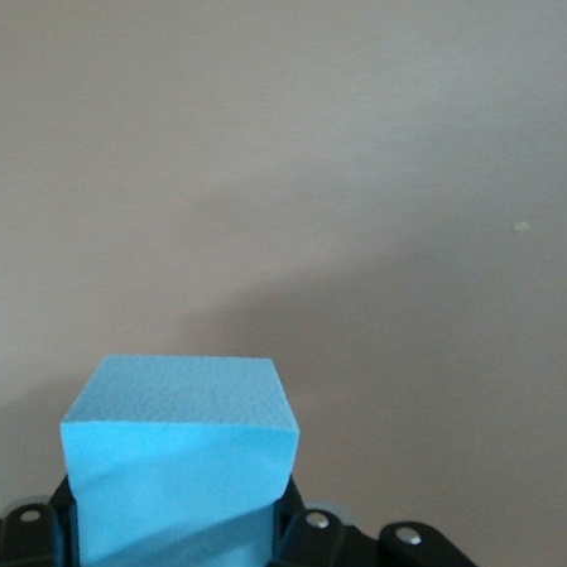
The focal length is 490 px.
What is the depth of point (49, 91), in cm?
25.9
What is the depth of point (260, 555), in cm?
12.8
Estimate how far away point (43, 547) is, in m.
0.099
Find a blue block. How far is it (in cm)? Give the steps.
Position in the image: (179, 442)
Opposite edges: (70, 481), (288, 481)
Span in the image = 288 - 70 = 218 px
Real span ≈ 5.5 cm
Distance = focal length × real span / span in the image = 490 × 5.5 / 218 = 12.4 cm
